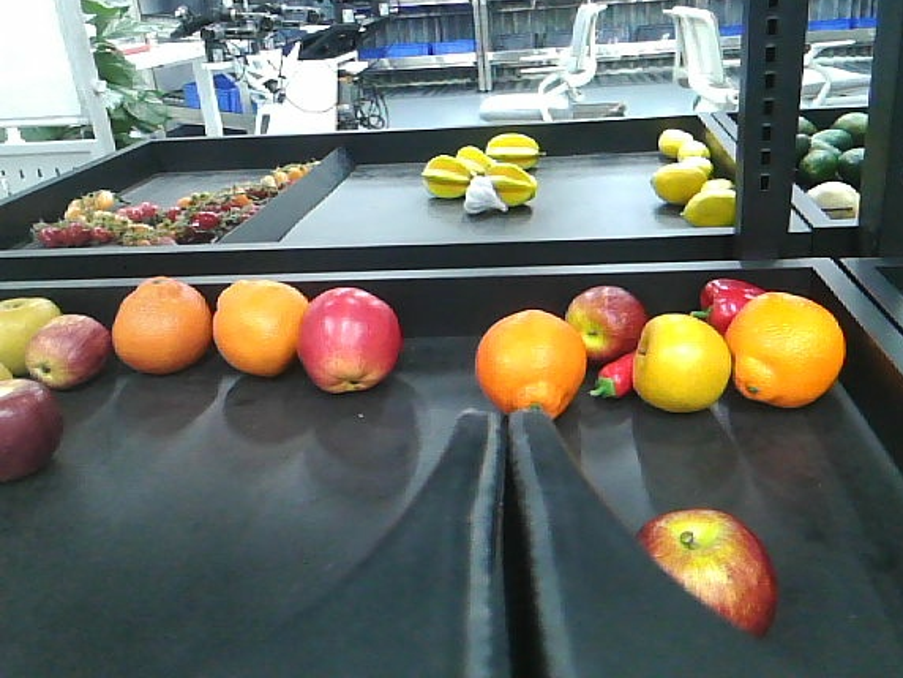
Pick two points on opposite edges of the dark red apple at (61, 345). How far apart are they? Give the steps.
True size ≈ 6.7 cm
Opposite edges: (43, 326), (93, 377)
Size in pixels = √((93 - 43)² + (377 - 326)²) = 71 px
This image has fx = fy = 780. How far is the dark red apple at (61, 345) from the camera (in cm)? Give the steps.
Depth = focal length · true size / size in pixels = 780 · 6.7 / 71 = 73.6 cm
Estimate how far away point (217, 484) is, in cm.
61.4
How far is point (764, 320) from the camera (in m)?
0.644
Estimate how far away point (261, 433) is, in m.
0.681
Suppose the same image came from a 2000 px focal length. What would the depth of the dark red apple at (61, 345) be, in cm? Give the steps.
Depth = focal length · true size / size in pixels = 2000 · 6.7 / 71 = 188.7 cm
